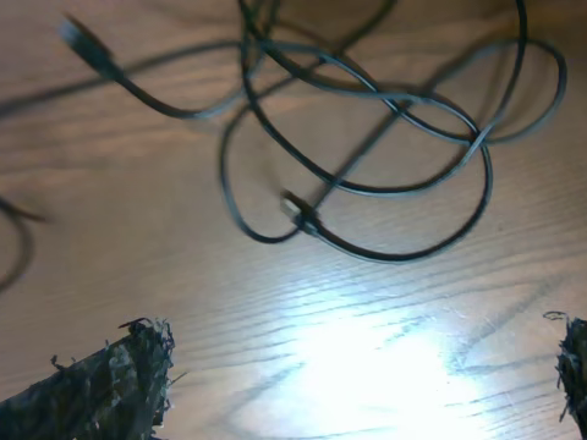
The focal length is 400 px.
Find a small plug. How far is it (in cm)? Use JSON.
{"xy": [82, 40], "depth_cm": 27.9}
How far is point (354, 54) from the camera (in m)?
0.283
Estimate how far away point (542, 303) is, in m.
0.306
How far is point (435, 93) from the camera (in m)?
0.287
